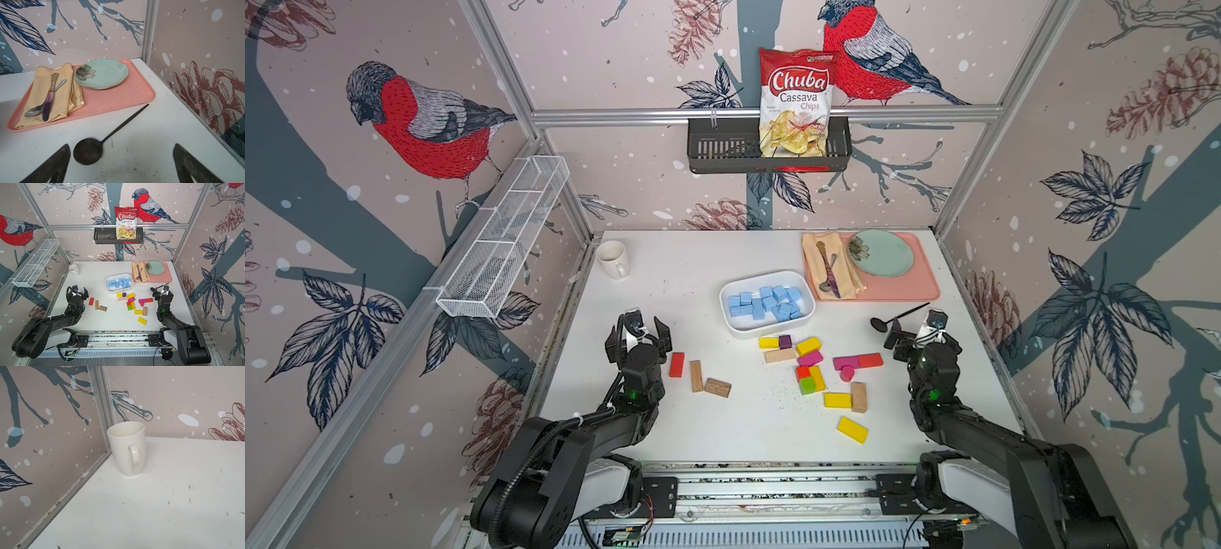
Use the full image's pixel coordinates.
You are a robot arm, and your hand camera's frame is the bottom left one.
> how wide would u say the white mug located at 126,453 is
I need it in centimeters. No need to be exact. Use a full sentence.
The white mug located at 126,453 is approximately 7 centimeters in width.
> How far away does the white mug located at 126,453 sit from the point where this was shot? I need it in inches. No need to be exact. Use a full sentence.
From where the picture was taken, the white mug located at 126,453 is about 13 inches away.
